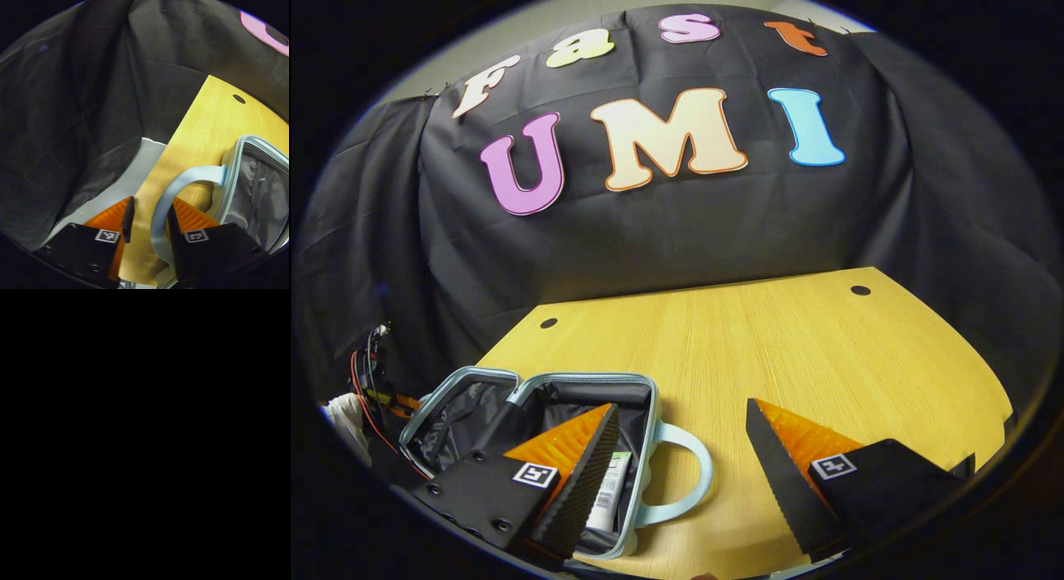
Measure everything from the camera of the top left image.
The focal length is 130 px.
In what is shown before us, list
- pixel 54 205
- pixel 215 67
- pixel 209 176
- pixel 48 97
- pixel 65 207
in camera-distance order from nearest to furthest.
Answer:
pixel 209 176 < pixel 48 97 < pixel 215 67 < pixel 54 205 < pixel 65 207

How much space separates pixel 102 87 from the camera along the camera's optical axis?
1.534 ft

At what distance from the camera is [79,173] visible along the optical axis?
23.78 inches

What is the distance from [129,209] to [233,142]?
0.26 metres

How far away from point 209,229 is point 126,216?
0.07 metres

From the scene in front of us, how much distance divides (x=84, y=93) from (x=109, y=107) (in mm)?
185

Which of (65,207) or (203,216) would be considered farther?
(65,207)

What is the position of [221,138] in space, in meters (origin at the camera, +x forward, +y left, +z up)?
(0.238, -0.164, 0.016)

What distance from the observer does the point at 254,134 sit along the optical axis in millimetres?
255

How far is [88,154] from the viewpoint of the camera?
619mm

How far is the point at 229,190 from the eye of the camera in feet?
0.37

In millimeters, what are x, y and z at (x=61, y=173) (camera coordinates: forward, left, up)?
(470, 371, -143)

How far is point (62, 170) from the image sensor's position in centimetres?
47.4

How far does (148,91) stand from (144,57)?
22.0 cm

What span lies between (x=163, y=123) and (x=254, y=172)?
680mm

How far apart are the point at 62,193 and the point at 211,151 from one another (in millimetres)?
678

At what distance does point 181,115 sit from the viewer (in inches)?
27.36

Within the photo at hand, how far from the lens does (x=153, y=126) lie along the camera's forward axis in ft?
2.88

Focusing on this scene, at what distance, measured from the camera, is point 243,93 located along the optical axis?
380 mm

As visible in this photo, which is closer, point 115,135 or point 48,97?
point 48,97

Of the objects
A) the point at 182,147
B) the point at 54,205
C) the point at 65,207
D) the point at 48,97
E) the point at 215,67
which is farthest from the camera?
the point at 65,207

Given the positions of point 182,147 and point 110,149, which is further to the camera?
point 110,149

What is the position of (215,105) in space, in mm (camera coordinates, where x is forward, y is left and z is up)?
(301, -195, 123)
